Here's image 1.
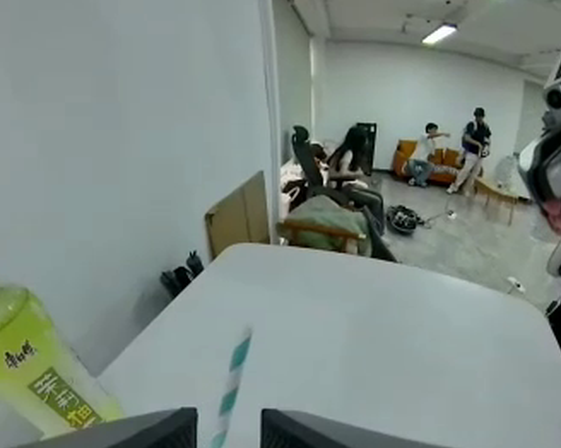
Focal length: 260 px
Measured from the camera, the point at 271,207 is 61.8 in away.
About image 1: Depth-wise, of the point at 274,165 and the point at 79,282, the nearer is the point at 79,282.
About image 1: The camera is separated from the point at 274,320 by 12.1 in.
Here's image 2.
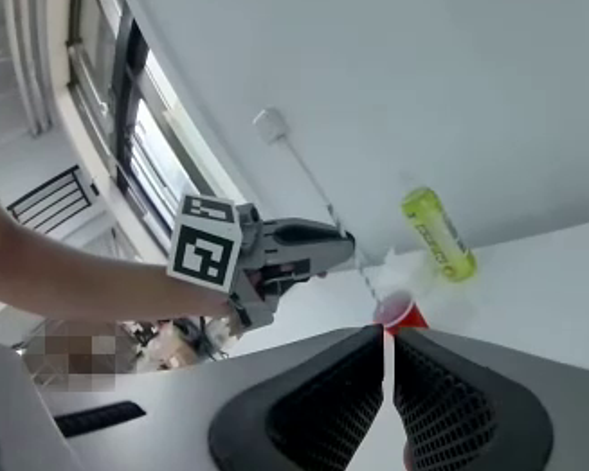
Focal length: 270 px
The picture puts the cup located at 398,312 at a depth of 14.7 in.
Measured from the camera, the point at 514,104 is 13.5 in away.
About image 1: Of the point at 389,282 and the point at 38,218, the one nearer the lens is the point at 38,218.
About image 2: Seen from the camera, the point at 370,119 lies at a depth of 22.4 in.
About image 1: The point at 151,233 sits 20.2 in from the camera.
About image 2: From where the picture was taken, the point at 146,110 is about 78.6 in away.
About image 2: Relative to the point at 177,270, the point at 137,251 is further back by 133.3 in.
